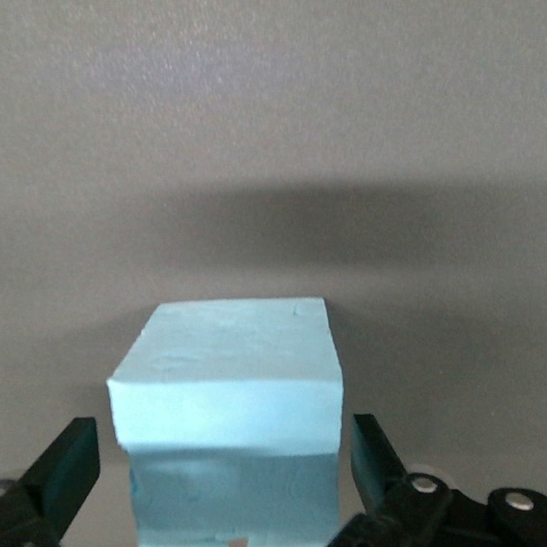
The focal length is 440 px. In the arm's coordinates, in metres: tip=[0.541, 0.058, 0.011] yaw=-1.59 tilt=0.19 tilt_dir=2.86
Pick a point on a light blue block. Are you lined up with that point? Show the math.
Light blue block: pixel (226, 388)
Spot straight below the gripper: (226, 445)
Offset right in the image ≈ 0.007 m
Offset up in the image ≈ 0.049 m
Image right, in the arm's axes = (cos(yaw), sin(yaw)) = (cos(-1.59), sin(-1.59)) = (-0.019, -1.000)
Image up, in the arm's axes = (-sin(yaw), cos(yaw)) = (1.000, -0.019)
Move = offset right * image right + offset up * image up = 0.007 * (-0.019, -1.000) + 0.049 * (1.000, -0.019) = (0.049, -0.008) m
Goal = tip + move = (0.541, 0.058) + (0.049, -0.008) = (0.590, 0.050) m
Length of the move = sqrt(0.049^2 + (-0.008)^2) = 0.050 m
Lined up (within 0.02 m)? 0.050 >= 0.02, so no
